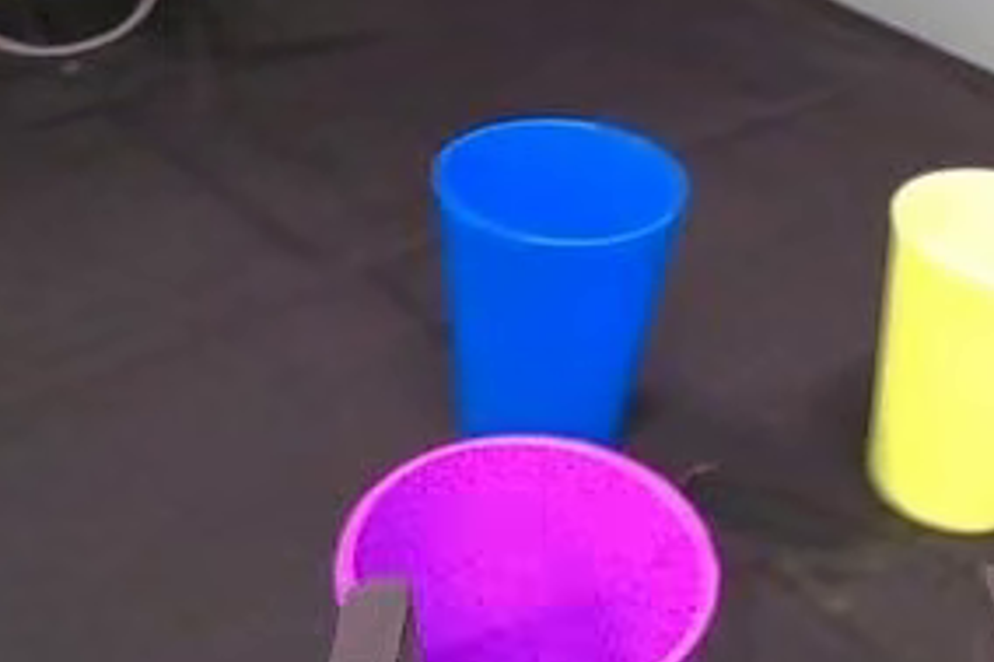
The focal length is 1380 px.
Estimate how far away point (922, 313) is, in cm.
34.2
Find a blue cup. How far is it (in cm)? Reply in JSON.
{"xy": [554, 274], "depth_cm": 32.9}
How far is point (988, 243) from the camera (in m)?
0.379
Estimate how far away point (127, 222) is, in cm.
46.2
